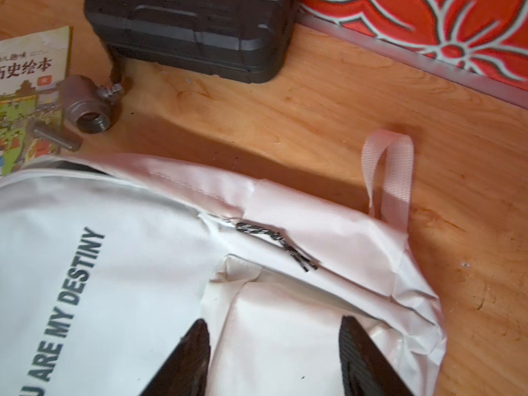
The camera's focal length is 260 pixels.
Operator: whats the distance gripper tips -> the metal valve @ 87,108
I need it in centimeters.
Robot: That's about 33.1 centimeters.
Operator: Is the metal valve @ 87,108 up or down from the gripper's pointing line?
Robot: Go up.
